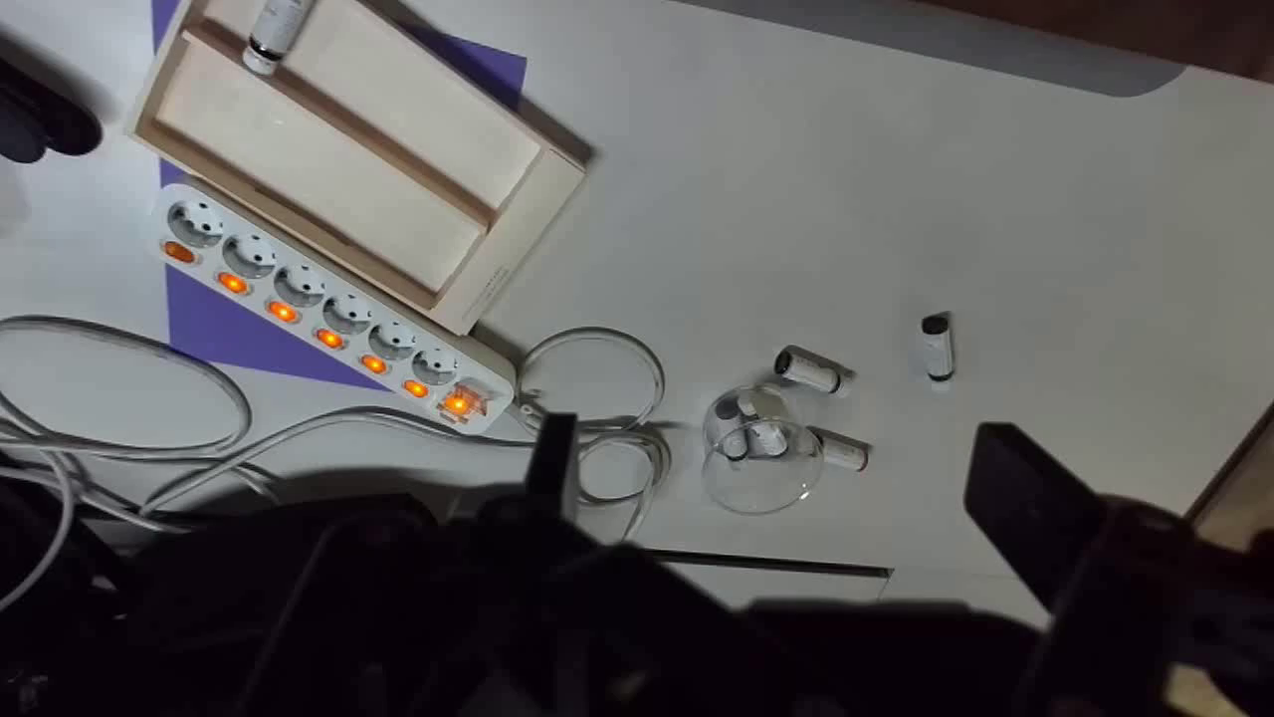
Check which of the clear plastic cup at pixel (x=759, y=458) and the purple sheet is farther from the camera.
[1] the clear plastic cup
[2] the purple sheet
1
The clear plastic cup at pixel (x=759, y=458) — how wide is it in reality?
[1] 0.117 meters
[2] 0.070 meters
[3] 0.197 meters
1
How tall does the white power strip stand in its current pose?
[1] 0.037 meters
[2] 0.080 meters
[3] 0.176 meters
1
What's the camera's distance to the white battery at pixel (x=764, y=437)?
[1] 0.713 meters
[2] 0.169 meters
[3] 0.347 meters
1
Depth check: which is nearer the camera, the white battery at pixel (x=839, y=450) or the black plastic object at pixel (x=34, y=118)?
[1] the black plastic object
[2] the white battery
1
